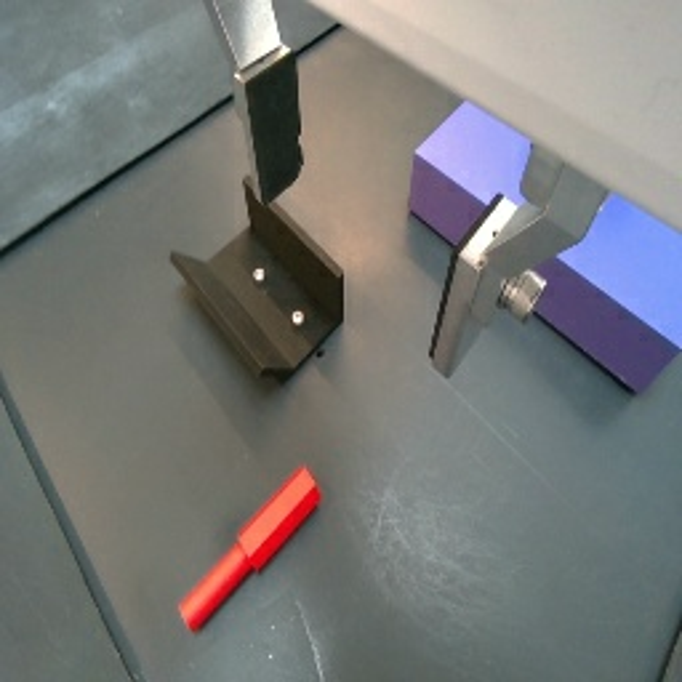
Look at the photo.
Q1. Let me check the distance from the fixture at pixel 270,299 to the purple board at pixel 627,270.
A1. roughly 28.1 cm

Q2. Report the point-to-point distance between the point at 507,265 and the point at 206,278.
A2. It's about 29.1 cm.

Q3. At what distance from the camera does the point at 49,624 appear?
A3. Its depth is about 23.9 cm.

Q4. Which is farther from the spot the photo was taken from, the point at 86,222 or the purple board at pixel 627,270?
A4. The point at 86,222 is the more distant one.

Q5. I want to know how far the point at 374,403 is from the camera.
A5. I'd say 32.6 cm.

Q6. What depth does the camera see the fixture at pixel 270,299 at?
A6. Around 36.0 cm.

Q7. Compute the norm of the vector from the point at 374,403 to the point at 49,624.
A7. ~23.2 cm

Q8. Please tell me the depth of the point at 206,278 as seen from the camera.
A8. 35.0 cm.

